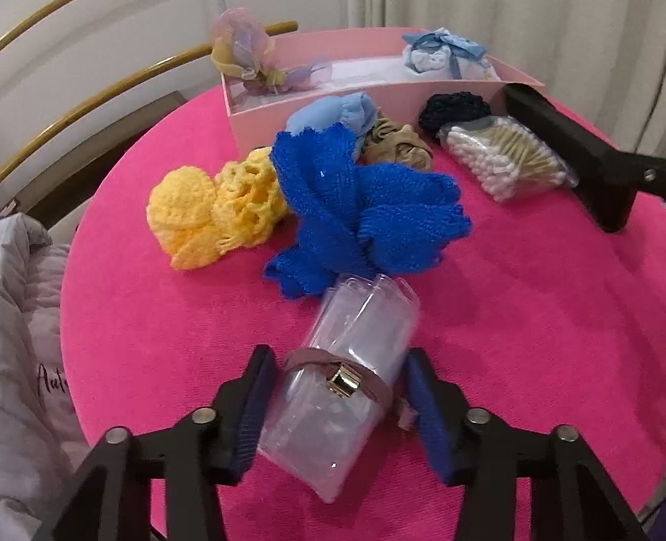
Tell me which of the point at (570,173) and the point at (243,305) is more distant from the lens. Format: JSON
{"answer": "point at (570,173)"}
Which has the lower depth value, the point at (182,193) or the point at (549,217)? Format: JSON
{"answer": "point at (182,193)"}
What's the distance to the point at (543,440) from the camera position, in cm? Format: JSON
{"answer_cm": 6.4}
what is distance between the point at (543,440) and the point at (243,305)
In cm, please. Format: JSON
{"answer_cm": 14.0}
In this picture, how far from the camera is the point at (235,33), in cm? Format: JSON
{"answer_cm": 22.5}
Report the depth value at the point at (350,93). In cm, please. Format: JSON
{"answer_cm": 18.9}
